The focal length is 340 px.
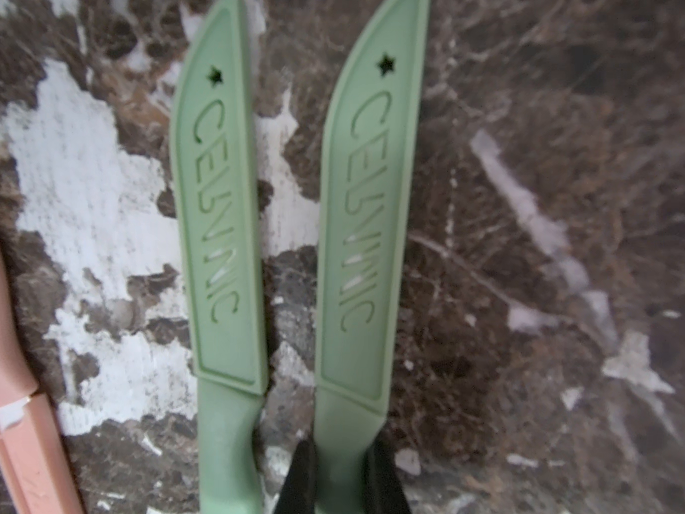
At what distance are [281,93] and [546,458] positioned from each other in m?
0.110

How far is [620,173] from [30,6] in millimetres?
140

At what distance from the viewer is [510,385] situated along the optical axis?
86mm

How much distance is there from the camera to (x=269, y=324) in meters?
0.091

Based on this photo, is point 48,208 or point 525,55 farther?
point 48,208

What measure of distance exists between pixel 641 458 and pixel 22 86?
18.2 cm

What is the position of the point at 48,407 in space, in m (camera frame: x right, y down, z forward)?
(-0.096, 0.046, 0.106)

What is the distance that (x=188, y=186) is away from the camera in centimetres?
8.1

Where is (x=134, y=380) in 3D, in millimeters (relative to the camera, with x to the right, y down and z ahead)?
(-65, 36, 102)

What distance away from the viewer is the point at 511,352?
0.084 metres

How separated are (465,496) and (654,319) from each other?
0.065m

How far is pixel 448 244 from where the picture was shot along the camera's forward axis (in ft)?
0.265

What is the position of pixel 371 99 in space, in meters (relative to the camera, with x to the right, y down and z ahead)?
(0.006, -0.030, 0.071)

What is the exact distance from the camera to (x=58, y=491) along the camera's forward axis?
0.109 meters

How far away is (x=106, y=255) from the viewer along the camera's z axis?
0.094 m

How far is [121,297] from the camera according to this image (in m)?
0.096

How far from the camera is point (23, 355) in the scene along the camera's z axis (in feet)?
0.340

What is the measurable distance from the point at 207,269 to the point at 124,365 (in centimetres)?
4.6

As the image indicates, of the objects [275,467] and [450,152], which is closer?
[450,152]
